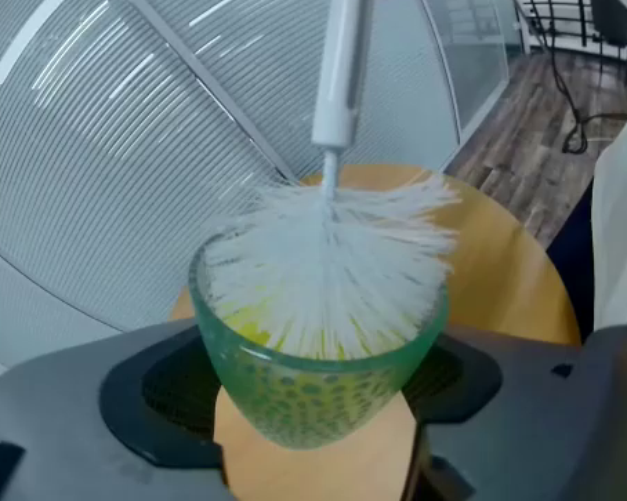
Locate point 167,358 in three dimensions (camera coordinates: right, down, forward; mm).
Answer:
(-53, 42, 66)

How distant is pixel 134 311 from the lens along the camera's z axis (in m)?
0.728

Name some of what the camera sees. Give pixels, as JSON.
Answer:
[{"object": "green dotted glass cup", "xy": [319, 380]}]

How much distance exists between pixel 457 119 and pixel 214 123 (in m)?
1.330

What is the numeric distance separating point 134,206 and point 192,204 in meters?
0.198

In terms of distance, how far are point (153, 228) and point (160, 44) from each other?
58.6cm

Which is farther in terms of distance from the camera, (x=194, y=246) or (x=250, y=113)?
(x=194, y=246)

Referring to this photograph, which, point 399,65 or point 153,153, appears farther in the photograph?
point 399,65

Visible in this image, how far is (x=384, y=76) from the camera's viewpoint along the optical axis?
65.4cm

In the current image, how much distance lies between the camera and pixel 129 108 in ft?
1.242

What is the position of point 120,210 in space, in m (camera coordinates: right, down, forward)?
(-0.630, -0.109, 0.519)

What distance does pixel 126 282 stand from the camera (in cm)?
64.9

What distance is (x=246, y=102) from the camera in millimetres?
530

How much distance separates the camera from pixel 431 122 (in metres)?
0.894

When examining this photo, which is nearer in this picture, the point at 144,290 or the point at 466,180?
the point at 144,290

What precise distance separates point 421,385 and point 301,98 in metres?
0.775

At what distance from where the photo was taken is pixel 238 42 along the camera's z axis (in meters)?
0.405

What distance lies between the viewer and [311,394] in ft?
0.227
